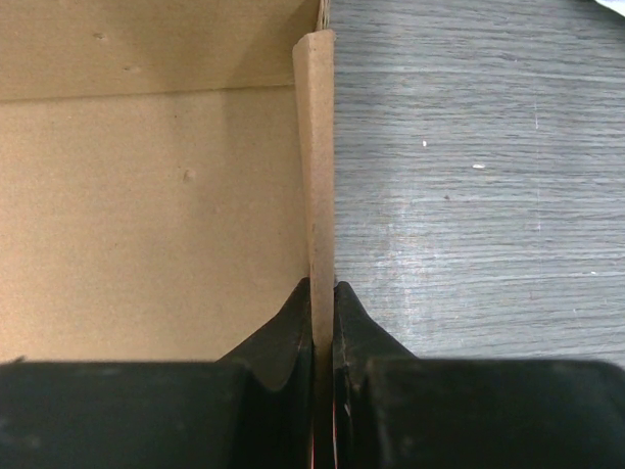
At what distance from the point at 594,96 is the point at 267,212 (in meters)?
0.127

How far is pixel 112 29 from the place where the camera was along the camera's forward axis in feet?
0.403

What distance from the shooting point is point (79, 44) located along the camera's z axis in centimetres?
12.5

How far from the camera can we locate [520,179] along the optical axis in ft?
0.519

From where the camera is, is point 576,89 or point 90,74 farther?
point 576,89

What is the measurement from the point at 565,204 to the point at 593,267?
29 mm

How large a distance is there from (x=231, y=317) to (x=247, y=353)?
68 mm

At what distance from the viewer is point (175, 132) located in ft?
0.461

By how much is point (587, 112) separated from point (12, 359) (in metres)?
0.217

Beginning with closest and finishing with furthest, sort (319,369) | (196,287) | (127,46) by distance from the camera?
1. (319,369)
2. (127,46)
3. (196,287)

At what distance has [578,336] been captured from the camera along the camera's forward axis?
0.170 m

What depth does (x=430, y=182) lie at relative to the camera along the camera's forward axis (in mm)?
155

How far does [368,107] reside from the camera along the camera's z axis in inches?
5.85

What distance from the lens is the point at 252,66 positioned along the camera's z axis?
0.136 meters

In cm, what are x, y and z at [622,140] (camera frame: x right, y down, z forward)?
(11.7, -3.6, 16.1)

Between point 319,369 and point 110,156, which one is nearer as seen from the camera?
point 319,369

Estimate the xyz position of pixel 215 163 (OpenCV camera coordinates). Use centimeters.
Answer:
(-3.1, -2.3, 14.3)

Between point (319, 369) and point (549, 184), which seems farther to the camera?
point (549, 184)

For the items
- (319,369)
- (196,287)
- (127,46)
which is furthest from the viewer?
(196,287)

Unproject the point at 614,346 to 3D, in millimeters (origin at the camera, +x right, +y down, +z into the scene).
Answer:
(123, 46, 173)

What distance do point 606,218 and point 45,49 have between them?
0.197 meters

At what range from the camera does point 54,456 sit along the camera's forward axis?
1.20 inches

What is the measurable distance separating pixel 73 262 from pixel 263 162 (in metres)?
0.069
